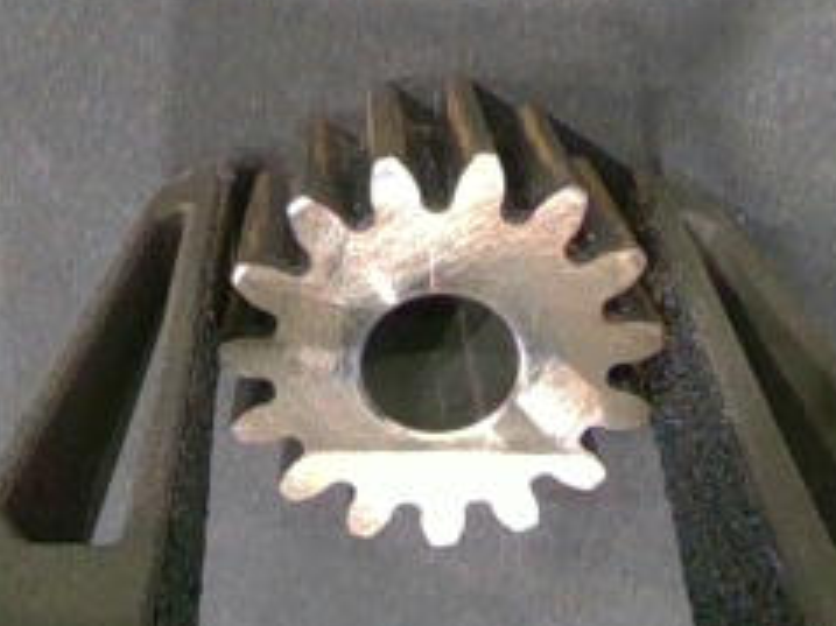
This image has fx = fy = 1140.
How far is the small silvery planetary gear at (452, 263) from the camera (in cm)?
11.9
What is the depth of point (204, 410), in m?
0.101
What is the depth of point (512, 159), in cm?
11.6
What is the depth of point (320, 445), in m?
0.116
